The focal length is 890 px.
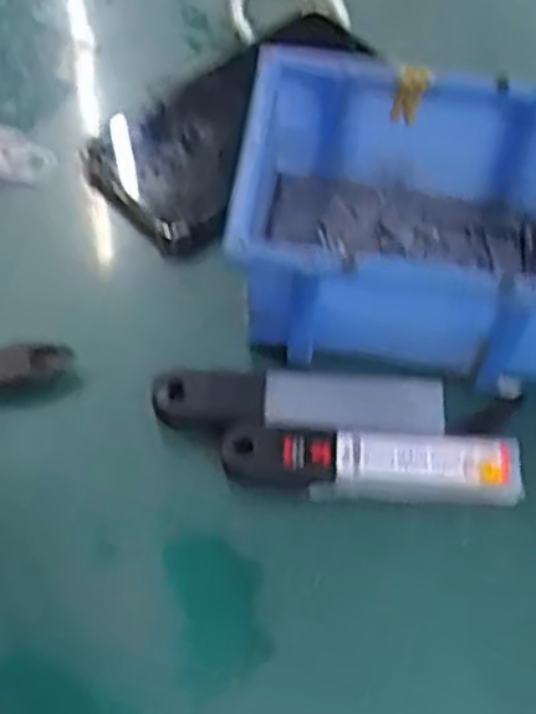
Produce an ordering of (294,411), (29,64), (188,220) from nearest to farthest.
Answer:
(294,411) < (188,220) < (29,64)

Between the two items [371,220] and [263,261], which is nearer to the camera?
[263,261]

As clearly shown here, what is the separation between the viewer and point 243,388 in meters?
0.407

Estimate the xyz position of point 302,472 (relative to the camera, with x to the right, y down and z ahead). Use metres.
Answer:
(0.015, 0.050, 0.383)

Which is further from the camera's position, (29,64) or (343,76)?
(29,64)

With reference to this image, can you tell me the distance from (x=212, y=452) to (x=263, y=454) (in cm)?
2.5

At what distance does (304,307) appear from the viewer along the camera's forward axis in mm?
383

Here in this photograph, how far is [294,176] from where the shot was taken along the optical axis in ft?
1.578

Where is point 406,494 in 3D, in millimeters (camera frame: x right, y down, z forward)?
(60, 60, 382)

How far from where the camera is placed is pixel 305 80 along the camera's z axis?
0.431 meters

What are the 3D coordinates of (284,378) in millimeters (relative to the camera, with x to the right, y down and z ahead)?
(8, 10, 406)

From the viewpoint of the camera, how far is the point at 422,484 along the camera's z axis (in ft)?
1.253

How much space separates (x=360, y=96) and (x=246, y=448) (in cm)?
17.3

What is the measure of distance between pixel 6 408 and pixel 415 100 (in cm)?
23.3

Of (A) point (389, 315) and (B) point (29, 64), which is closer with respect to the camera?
(A) point (389, 315)

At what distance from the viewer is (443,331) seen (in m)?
0.385

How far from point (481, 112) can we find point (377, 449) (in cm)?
16.6

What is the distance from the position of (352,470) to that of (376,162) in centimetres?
16.6

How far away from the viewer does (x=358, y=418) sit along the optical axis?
15.63 inches

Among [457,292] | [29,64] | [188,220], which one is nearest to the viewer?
[457,292]

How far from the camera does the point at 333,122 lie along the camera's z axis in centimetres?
44.9

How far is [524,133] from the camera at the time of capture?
0.433 metres

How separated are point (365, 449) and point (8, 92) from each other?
0.966 feet
